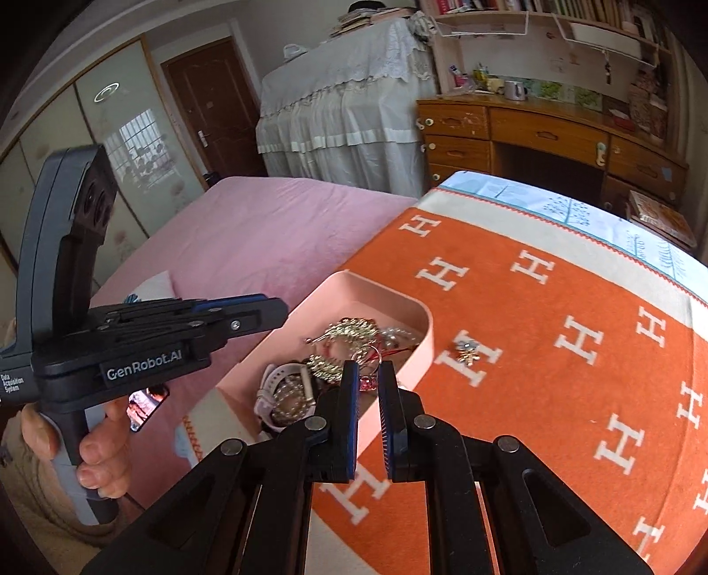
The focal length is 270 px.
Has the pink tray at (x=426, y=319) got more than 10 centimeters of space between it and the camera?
yes
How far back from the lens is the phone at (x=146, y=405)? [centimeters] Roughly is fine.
46
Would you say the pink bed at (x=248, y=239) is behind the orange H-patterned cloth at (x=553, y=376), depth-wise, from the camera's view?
yes
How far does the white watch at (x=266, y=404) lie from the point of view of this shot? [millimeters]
224
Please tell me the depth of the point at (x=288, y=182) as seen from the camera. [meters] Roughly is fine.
1.07
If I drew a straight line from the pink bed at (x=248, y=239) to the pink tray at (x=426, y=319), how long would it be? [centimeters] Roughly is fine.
76
